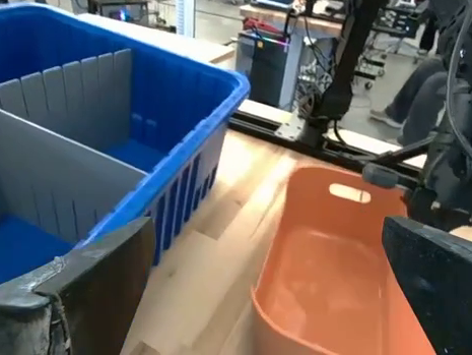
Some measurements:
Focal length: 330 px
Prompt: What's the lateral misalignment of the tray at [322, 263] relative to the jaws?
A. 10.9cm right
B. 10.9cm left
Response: A

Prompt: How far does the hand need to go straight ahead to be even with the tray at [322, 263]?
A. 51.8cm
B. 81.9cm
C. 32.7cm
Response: C

